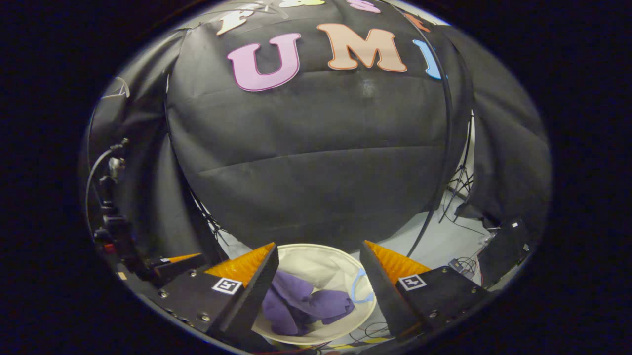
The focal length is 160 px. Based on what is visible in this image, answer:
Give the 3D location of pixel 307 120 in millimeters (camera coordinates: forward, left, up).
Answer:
(513, 34, 242)

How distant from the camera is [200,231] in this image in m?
0.545

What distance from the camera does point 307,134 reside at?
53.5 cm

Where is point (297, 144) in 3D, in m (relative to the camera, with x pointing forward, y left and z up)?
(0.550, 0.072, 0.150)

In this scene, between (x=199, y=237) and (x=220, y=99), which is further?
(x=199, y=237)

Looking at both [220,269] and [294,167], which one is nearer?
[220,269]

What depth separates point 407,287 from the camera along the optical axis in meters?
0.057

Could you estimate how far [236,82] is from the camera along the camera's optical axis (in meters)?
0.415

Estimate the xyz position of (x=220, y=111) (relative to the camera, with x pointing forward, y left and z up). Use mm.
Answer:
(448, 360, 294)

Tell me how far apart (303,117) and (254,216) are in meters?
0.540

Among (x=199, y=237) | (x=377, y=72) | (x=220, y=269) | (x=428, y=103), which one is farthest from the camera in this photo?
(x=199, y=237)

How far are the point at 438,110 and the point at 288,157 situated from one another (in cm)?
71.4

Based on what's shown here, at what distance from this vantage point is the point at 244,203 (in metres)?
0.629

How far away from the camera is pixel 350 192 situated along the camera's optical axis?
66.2 centimetres

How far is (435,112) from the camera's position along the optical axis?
488mm

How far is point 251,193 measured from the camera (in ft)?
2.003

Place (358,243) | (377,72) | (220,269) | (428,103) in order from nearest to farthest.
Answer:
(220,269) < (377,72) < (428,103) < (358,243)

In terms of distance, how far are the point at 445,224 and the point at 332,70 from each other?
4.688ft

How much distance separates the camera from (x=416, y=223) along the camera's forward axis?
110.3cm

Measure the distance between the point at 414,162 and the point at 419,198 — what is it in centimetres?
30.5

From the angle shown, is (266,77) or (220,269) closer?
(220,269)

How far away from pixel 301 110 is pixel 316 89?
0.333 ft

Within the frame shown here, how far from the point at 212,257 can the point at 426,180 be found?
118.2cm
